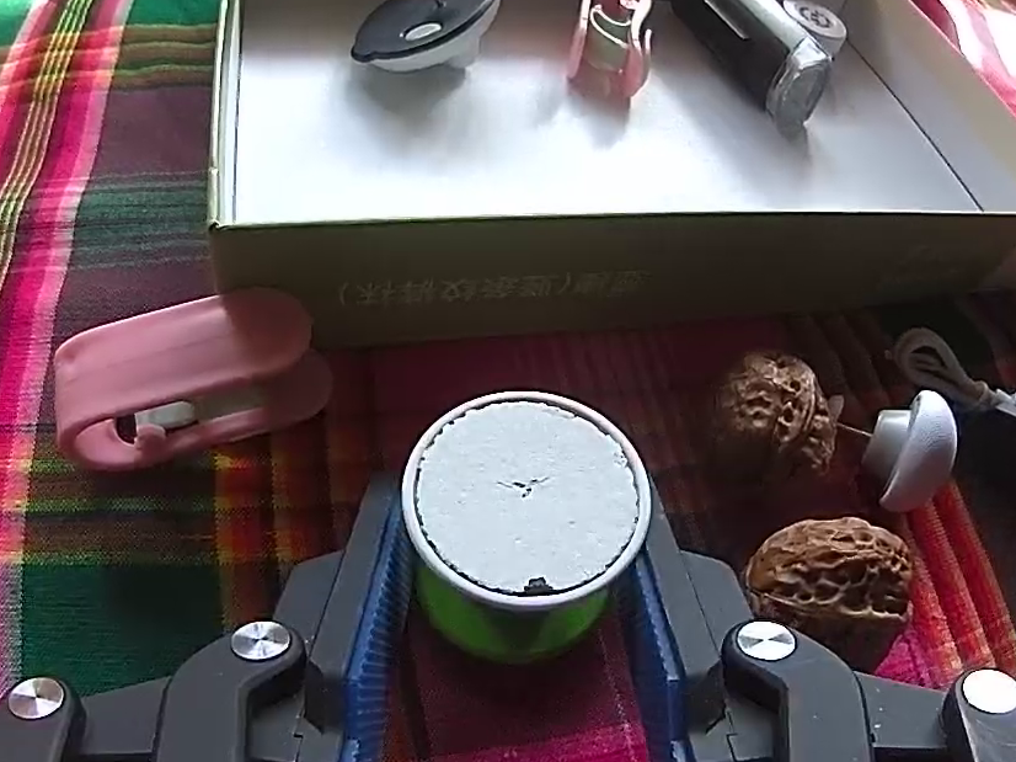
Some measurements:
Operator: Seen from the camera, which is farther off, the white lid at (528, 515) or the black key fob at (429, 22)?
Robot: The black key fob.
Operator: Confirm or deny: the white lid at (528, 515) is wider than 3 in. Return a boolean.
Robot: False
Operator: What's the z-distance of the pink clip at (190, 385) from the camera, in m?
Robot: 0.112 m.
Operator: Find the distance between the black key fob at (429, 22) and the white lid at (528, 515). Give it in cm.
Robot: 14.1 cm.
